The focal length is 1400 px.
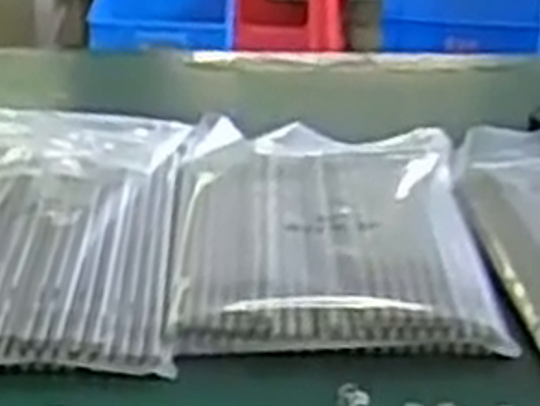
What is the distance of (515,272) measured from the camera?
0.821 metres

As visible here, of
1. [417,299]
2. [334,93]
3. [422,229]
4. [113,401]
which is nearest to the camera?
[113,401]

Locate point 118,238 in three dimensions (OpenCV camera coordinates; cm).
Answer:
(-9.0, 2.2, 84.3)

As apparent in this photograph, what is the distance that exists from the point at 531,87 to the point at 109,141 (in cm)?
42.4

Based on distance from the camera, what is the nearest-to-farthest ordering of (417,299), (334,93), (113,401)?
1. (113,401)
2. (417,299)
3. (334,93)

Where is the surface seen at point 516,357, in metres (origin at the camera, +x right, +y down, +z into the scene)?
(0.133, 0.083, 0.747)

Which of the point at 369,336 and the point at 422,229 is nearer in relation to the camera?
the point at 369,336

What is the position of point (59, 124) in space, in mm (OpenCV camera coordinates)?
(-146, -54, 983)

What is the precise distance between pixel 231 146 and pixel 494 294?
0.271 meters

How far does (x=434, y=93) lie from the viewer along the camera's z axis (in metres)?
1.192

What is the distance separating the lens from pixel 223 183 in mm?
927

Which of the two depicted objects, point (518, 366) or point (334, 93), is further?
point (334, 93)

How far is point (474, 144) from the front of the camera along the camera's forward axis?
1.008 metres

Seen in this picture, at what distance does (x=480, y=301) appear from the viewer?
0.783m

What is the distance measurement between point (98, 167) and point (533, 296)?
0.306 meters

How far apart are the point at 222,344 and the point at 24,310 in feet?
0.349

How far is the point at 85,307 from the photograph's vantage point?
761 millimetres

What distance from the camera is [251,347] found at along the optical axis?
74.9cm

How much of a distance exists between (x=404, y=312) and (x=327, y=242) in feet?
0.327

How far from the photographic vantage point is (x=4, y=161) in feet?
3.021

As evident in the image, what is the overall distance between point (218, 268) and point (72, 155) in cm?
17.0

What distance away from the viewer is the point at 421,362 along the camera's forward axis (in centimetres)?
74.9

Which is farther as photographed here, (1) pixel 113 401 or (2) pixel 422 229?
(2) pixel 422 229
